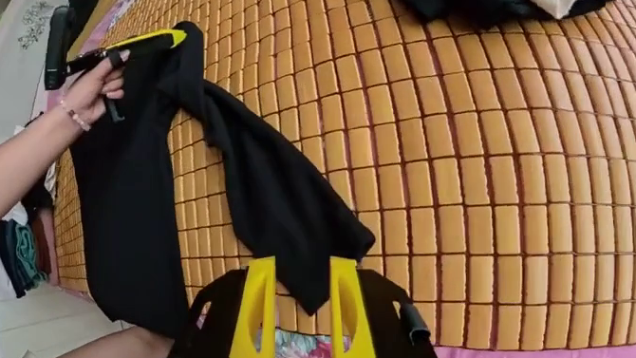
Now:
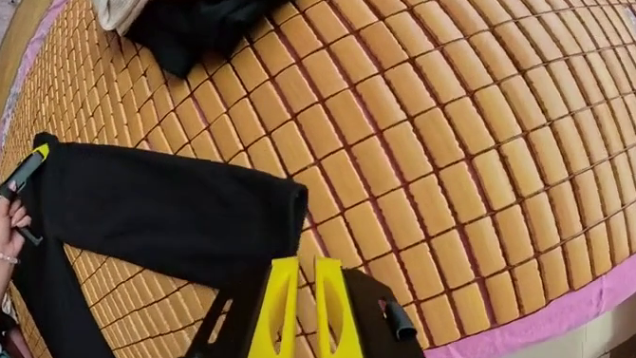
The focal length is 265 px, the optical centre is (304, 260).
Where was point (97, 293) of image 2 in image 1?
[196, 192]
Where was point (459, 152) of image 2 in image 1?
[628, 199]
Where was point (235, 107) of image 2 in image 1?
[477, 74]
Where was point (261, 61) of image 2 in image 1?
[508, 51]
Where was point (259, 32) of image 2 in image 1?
[510, 28]
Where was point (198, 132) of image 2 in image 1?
[429, 75]
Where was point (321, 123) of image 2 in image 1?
[549, 126]
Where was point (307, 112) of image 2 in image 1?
[540, 112]
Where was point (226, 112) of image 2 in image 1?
[464, 73]
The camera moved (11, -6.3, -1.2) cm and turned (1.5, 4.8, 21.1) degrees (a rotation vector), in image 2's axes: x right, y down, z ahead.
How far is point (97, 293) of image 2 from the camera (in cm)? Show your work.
Match in image 1: (196, 192)
Lens distortion: too large to triangulate
Depth: about 29.7 cm
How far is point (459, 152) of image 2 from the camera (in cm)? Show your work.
Match in image 1: (628, 199)
Lens distortion: too large to triangulate
Depth: about 13.4 cm
